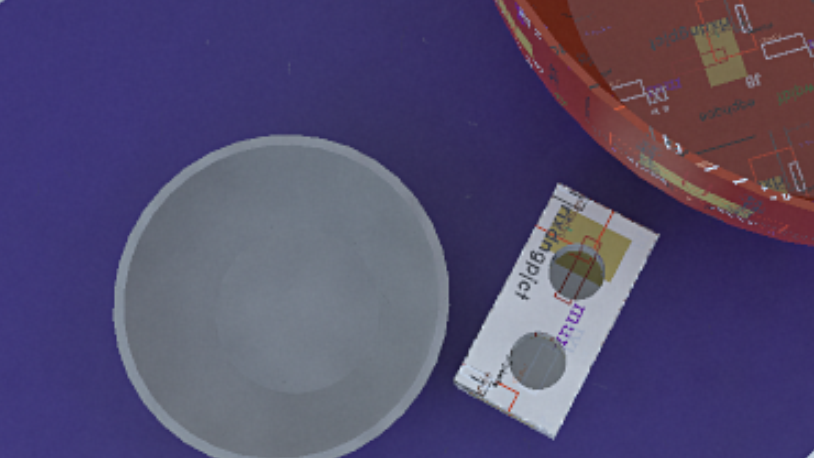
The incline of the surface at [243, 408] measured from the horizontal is 45°.
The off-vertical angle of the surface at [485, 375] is 90°.
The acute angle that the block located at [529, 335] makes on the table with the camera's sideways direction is 61°.
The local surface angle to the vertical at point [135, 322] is 18°.
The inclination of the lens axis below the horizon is 79°.
